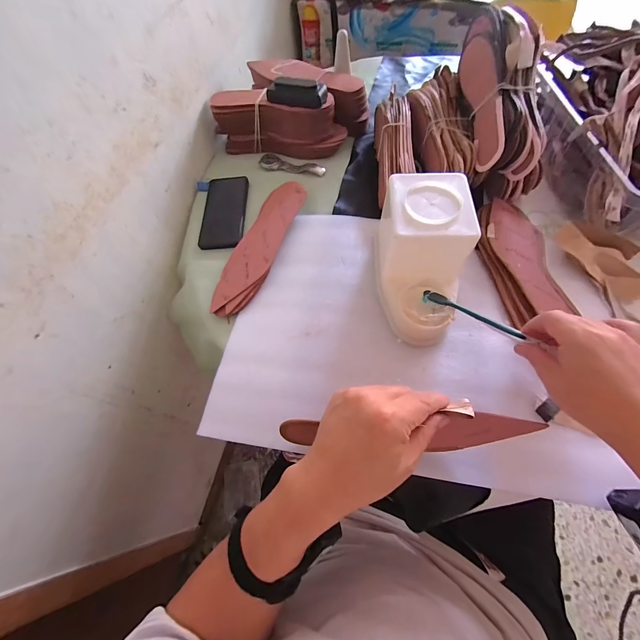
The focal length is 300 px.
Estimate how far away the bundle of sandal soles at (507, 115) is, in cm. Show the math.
Edges: (498, 7), (505, 200)
Physical size ≈ 31.2 cm
Apparent size = sqrt((505 - 498)^2 + (200 - 7)^2) = 193 px
Depth = focal length * physical size / apparent size = 300 * 31.2 / 193 = 48.5 cm
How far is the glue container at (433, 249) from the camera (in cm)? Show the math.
Edges: (431, 173), (421, 347)
Physical size ≈ 22.9 cm
Apparent size = sqrt((431 - 421)^2 + (347 - 173)^2) = 174 px
Depth = focal length * physical size / apparent size = 300 * 22.9 / 174 = 39.5 cm
